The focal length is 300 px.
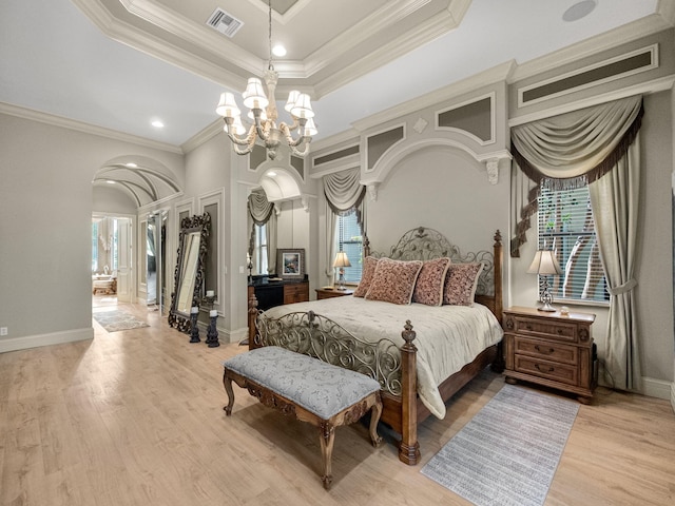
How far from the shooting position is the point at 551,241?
3379mm

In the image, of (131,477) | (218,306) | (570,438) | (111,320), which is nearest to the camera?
(131,477)

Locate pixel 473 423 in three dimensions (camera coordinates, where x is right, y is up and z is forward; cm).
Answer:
(111, -140, 250)

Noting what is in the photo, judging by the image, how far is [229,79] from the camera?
148 inches

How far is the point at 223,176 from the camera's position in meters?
4.90

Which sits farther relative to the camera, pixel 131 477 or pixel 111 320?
pixel 111 320

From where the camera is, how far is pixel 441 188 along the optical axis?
4.11 meters

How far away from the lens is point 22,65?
3.44 metres

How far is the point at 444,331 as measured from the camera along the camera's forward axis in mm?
2498

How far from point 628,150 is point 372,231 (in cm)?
300

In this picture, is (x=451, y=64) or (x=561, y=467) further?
(x=451, y=64)

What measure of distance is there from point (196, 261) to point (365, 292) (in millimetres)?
3228

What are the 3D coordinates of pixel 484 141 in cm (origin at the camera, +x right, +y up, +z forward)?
(175, 132, 361)

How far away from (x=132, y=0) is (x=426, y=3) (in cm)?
259

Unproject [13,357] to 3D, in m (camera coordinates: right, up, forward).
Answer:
(-4.34, -1.41, 4.07)

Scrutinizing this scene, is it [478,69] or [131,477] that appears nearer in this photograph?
[131,477]

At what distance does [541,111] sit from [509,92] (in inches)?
18.5

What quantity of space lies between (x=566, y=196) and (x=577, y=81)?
1179 millimetres

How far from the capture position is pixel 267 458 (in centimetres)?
209

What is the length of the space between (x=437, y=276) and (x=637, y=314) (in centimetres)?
186

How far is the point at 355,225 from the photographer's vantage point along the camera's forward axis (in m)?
5.48

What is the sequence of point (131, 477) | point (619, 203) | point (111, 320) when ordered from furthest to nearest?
point (111, 320) → point (619, 203) → point (131, 477)

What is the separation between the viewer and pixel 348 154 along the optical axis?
532cm
